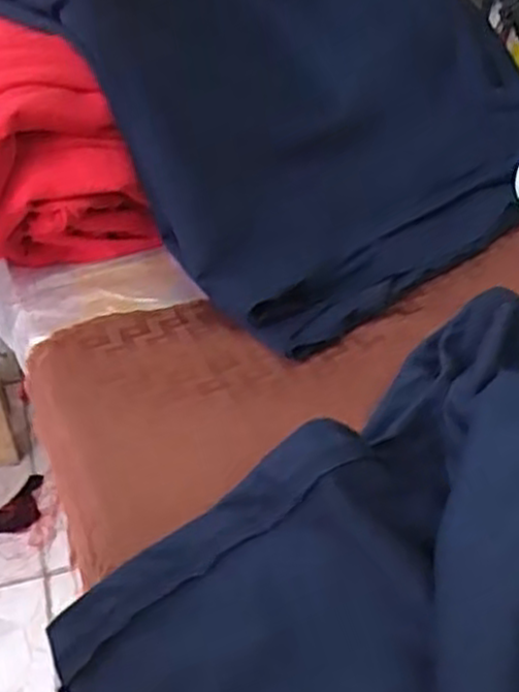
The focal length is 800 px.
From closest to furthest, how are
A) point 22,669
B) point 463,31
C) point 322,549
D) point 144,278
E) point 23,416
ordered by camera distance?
point 322,549 → point 144,278 → point 463,31 → point 22,669 → point 23,416

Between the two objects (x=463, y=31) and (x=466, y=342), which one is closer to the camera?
(x=466, y=342)

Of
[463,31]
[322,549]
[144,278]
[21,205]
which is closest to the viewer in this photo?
[322,549]

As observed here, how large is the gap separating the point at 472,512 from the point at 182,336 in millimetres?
226

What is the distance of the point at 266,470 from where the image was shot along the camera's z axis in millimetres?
372

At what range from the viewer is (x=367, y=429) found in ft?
1.410

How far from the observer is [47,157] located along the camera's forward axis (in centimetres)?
51.2

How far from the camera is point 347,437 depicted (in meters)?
0.372

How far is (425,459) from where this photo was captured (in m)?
0.422

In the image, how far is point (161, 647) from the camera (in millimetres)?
335

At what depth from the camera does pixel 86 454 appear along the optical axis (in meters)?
0.433

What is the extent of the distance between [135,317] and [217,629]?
0.228 m

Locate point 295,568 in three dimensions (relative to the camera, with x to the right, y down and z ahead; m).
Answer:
(0.016, 0.096, 0.346)

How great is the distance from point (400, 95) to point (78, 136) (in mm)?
253

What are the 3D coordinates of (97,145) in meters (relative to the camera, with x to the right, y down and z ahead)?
(-0.107, -0.132, 0.527)

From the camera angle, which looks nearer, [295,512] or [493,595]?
[493,595]

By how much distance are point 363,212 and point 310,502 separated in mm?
283

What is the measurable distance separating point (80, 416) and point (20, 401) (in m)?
1.039

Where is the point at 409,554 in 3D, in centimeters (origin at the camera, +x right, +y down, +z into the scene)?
(6.4, 8.9, 34.3)

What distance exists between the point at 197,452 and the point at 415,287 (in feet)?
0.658

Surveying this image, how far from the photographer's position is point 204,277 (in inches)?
20.01

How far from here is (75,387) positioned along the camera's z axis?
0.468 metres
